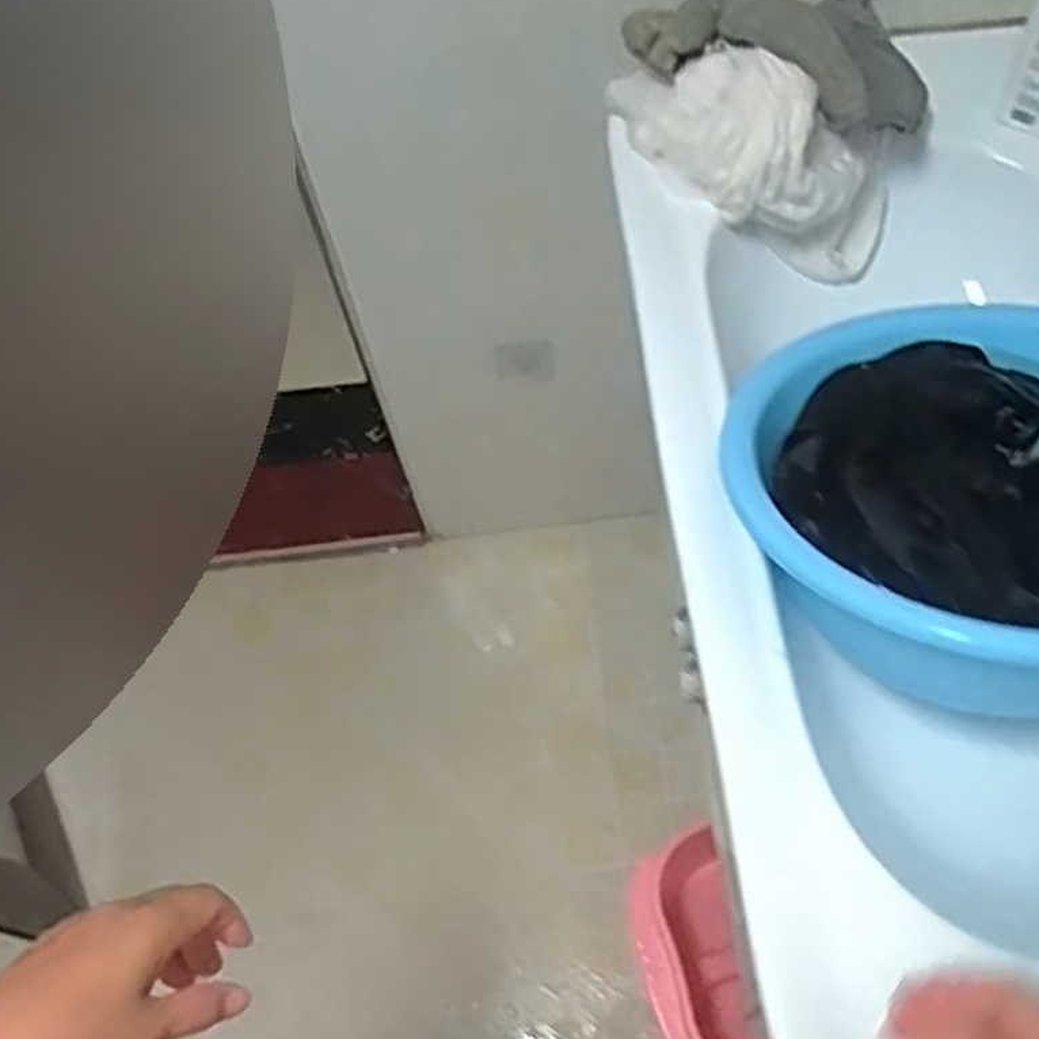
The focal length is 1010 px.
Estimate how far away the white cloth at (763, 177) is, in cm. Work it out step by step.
Edge pixels: (617, 78), (862, 274)
True span ≈ 23.0 cm
Span in the image = √((862 - 617)² + (274 - 78)²) = 314 px
Distance = focal length · true span / span in the image = 1010 · 23.0 / 314 = 74.0 cm
